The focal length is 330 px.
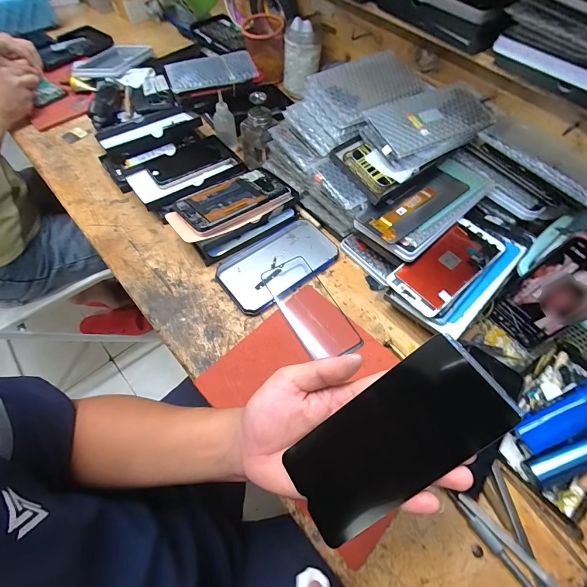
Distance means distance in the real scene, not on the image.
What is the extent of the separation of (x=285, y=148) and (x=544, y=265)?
1.204 feet

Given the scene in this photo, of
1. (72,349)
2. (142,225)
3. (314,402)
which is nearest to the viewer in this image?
(314,402)

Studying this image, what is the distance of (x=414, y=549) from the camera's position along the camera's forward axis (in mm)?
329

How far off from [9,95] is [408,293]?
736mm

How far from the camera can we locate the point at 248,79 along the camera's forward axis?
654 mm

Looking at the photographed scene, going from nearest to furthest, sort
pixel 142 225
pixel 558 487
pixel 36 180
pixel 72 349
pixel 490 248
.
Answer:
1. pixel 558 487
2. pixel 490 248
3. pixel 142 225
4. pixel 36 180
5. pixel 72 349

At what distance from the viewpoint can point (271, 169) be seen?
1.811ft

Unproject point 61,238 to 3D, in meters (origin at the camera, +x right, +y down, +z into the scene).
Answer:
(-0.506, -0.120, 0.721)

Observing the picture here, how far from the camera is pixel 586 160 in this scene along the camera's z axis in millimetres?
431

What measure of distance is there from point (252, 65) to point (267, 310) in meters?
0.516

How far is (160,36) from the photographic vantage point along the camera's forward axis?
2.475 ft

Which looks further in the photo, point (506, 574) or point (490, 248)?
point (490, 248)

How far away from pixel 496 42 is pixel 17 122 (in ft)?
2.448

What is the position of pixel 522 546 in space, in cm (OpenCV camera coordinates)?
(22.7, 25.1, 32.9)

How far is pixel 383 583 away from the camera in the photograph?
1.031ft

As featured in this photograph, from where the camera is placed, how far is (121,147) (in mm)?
540

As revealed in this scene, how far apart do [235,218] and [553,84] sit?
411 millimetres

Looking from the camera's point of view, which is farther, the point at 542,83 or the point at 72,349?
the point at 72,349

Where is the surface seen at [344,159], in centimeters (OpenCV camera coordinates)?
(6.9, -18.3, 45.3)

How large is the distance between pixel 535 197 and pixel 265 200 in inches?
14.82

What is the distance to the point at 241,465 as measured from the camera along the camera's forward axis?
0.277 meters

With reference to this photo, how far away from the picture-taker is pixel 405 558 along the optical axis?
325 millimetres

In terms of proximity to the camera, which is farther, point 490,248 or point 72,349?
point 72,349
